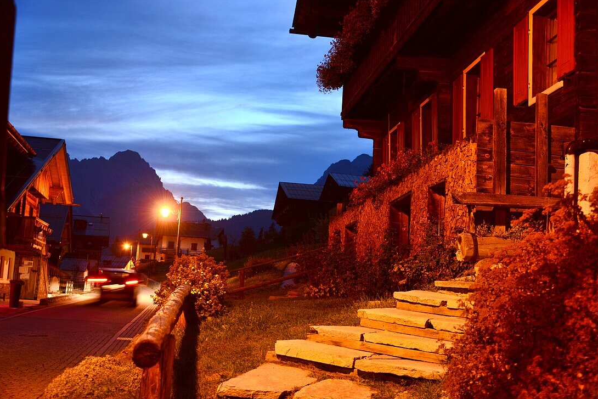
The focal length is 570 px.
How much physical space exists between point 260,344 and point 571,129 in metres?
5.70

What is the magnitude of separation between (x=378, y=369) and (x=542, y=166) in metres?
4.38

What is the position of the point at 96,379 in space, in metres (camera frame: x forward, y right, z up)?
(6.84, -2.41, -2.14)

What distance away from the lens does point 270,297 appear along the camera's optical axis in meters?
17.6

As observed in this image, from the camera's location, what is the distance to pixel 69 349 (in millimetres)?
10974

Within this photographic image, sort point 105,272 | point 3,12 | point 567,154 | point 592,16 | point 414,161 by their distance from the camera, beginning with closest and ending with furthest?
1. point 3,12
2. point 567,154
3. point 592,16
4. point 414,161
5. point 105,272

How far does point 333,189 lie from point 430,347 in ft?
132

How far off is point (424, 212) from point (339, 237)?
847 centimetres

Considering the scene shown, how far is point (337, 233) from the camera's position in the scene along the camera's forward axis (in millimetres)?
20952

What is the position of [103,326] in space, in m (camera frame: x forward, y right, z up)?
(15.93, -5.42, -3.51)

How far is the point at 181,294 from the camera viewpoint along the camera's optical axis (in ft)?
34.4

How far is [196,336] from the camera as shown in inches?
415

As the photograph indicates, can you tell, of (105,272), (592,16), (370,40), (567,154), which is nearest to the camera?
(567,154)

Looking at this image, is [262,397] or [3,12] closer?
[3,12]

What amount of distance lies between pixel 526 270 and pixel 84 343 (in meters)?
10.3

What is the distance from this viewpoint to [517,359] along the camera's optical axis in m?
3.78

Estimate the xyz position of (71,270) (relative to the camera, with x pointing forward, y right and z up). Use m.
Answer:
(56.43, -22.37, -6.94)

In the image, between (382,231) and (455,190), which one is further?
(382,231)

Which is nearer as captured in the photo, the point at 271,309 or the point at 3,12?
the point at 3,12

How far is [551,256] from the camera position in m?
3.81

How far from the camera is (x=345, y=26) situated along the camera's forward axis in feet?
55.5

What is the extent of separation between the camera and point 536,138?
28.6 feet

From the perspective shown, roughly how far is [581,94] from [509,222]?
2340mm
